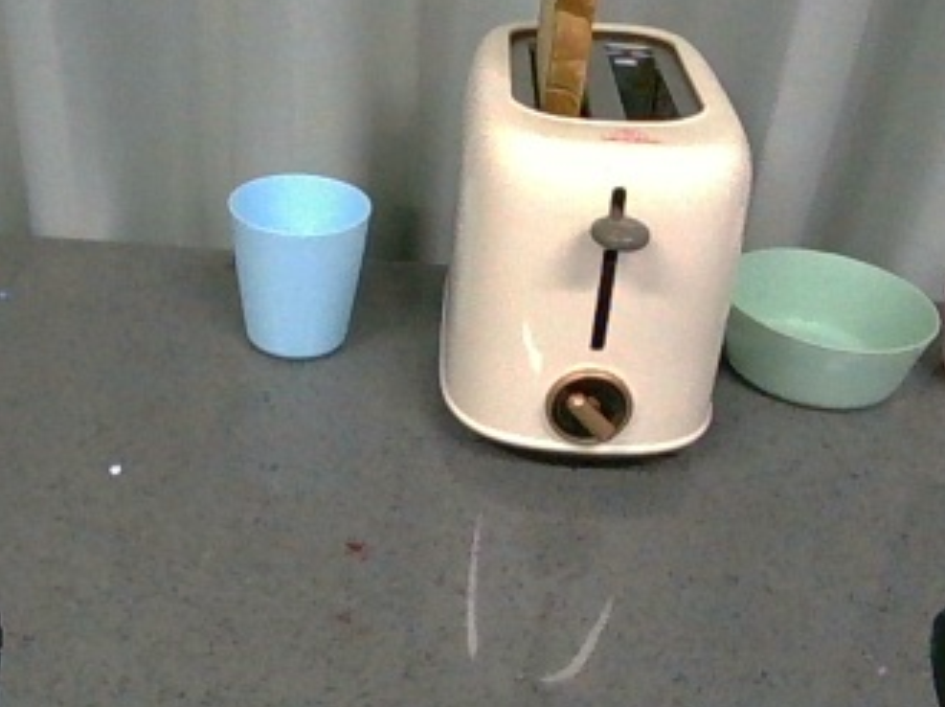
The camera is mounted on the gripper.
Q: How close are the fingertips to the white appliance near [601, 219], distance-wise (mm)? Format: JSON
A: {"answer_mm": 395}
